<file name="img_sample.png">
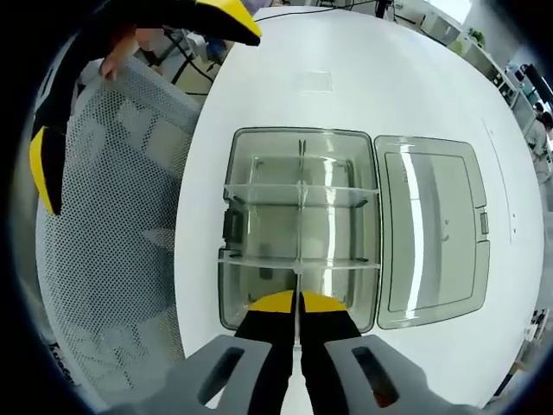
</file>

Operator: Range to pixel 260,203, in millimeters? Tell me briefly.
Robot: Maybe 172 mm.
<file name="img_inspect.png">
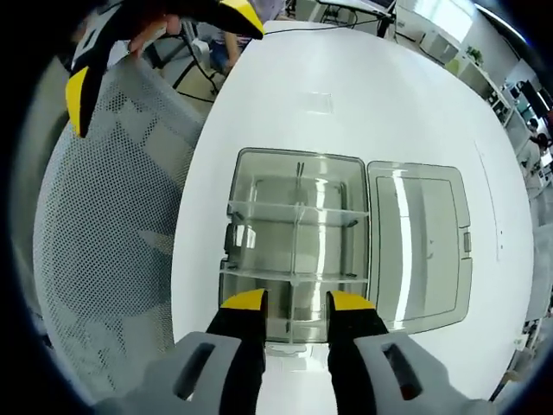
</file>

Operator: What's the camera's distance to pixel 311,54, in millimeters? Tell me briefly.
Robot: Depth: 285 mm.
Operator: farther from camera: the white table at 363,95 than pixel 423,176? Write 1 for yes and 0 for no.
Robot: 1
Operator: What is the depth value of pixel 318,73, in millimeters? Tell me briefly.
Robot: Depth: 263 mm.
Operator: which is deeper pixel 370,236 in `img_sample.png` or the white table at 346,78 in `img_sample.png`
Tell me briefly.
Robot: I'd go with the white table at 346,78 in `img_sample.png`.
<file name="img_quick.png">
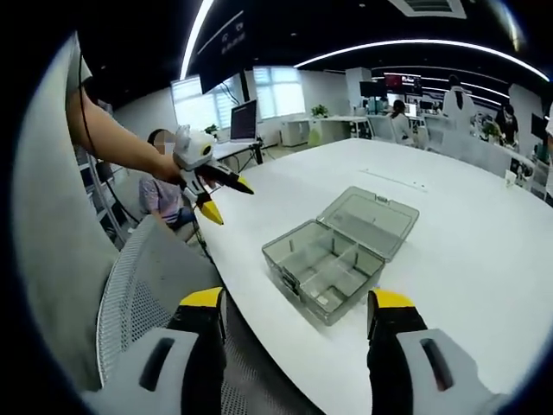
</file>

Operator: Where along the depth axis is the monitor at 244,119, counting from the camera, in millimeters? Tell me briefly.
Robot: Roughly 933 mm.
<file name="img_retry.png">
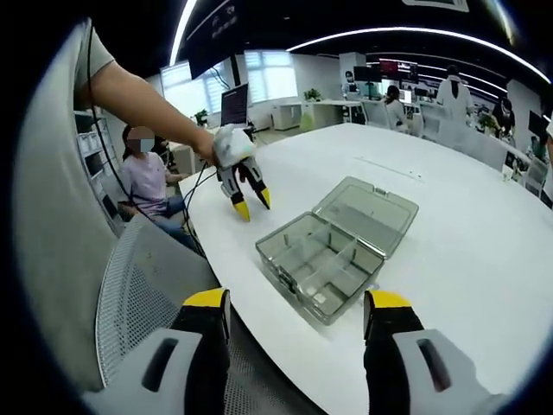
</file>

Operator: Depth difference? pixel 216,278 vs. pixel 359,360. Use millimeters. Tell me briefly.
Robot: Pixel 216,278 is 146 mm farther back.
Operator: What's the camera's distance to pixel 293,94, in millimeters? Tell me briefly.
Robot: About 4372 mm.
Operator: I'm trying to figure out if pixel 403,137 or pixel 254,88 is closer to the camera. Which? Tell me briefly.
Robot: Should be pixel 403,137.
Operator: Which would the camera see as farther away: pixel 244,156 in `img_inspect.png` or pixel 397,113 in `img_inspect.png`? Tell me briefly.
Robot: Farther: pixel 397,113 in `img_inspect.png`
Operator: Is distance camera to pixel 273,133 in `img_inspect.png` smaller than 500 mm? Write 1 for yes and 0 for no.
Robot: 1
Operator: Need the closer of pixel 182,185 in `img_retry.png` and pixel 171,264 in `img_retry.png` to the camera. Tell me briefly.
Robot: Pixel 171,264 in `img_retry.png` is closer to the camera.
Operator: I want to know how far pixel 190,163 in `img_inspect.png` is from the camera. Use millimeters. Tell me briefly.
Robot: Approximately 218 mm.
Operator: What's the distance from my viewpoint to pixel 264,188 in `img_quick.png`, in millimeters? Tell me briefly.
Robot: Roughly 634 mm.
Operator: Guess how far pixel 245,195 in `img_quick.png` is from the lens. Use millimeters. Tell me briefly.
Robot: I'd estimate 607 mm.
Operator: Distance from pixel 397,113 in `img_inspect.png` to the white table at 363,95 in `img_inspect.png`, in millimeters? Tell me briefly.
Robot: About 67 mm.
